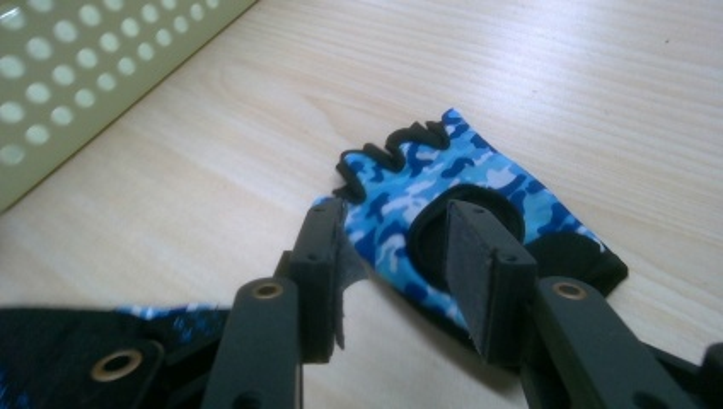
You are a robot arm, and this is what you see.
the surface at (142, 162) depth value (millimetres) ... 206
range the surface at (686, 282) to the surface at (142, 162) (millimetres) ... 264
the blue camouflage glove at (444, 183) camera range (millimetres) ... 164
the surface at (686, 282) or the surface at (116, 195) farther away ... surface at (116, 195)
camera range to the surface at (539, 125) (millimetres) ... 196
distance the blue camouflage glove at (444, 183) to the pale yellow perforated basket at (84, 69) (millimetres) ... 198
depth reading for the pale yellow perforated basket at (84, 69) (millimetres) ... 197
